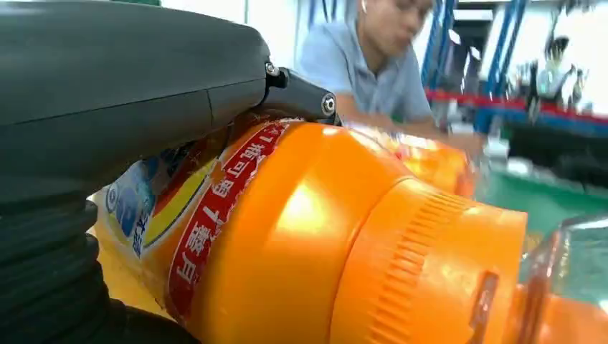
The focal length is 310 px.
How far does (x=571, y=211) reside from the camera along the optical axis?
446mm

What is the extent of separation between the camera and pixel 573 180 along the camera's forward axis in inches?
21.97

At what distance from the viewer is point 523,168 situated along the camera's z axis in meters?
0.655

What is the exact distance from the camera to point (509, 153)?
69.0cm
